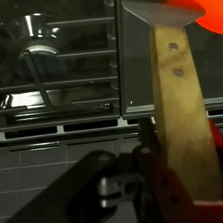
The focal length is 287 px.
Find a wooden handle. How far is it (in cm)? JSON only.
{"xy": [180, 97], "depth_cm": 16.5}
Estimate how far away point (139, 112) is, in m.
0.551
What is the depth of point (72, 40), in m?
0.390
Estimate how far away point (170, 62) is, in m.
0.185
